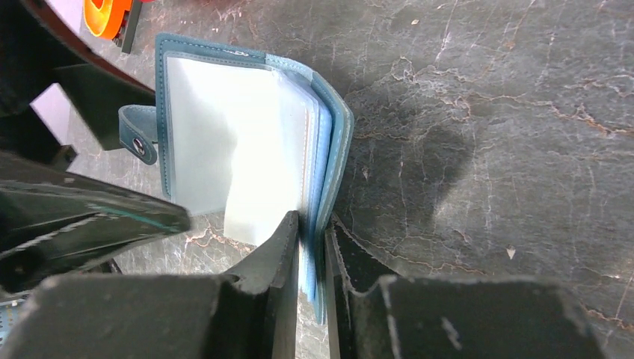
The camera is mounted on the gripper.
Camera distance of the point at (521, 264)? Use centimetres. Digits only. 12.0
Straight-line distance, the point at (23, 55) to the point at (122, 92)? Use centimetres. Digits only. 4.9
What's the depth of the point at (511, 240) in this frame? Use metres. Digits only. 0.122
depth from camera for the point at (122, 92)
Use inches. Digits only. 7.9
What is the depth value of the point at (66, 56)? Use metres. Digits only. 0.185
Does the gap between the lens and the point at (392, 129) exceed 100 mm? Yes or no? Yes
